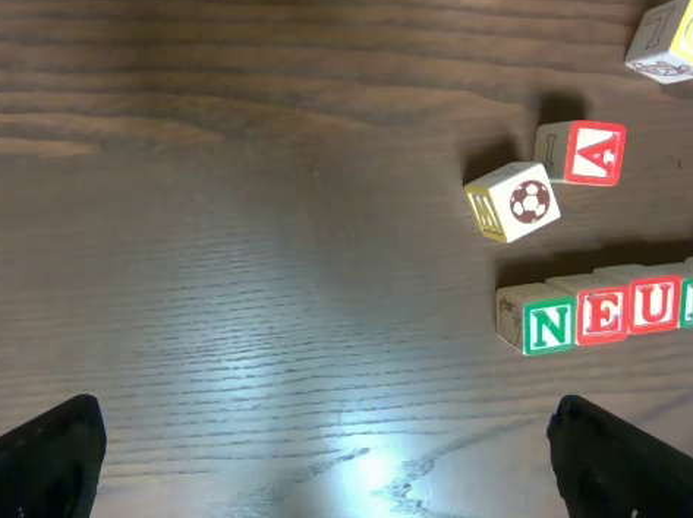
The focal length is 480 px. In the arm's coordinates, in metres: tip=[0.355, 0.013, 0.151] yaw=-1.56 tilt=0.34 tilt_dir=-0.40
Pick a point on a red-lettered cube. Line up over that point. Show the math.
Red-lettered cube: pixel (577, 145)
Spot straight below the gripper: (277, 275)
Error right in the image ~ 0.144 m
Error up in the image ~ 0.068 m
Image right, in the arm's axes = (cos(yaw), sin(yaw)) = (cos(-1.56), sin(-1.56)) = (0.011, -1.000)
Image up, in the arm's axes = (-sin(yaw), cos(yaw)) = (1.000, 0.011)
Move = error right * image right + error up * image up = 0.144 * (0.011, -1.000) + 0.068 * (1.000, 0.011) = (0.070, -0.143) m
New position = tip + move = (0.355, 0.013) + (0.070, -0.143) = (0.425, -0.130) m
Distance to move = sqrt(0.070**2 + (-0.143)**2) = 0.159 m
Lined up already (within 0.02 m)? 0.159 >= 0.02, so no
